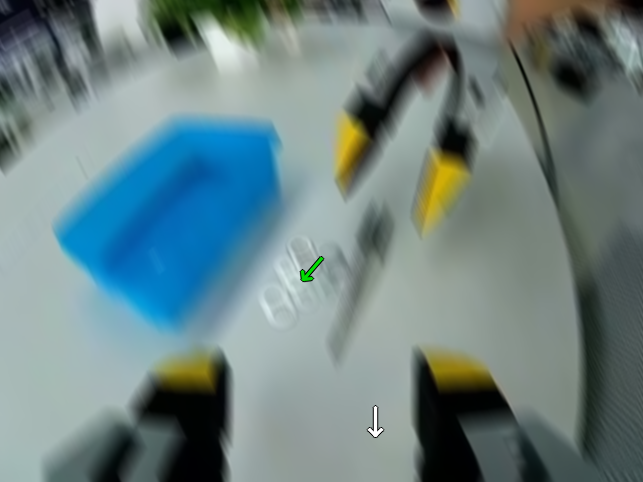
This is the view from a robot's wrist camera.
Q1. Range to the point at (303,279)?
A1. About 7.5 in from the camera.

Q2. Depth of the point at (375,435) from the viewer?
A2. It's roughly 4.8 in from the lens.

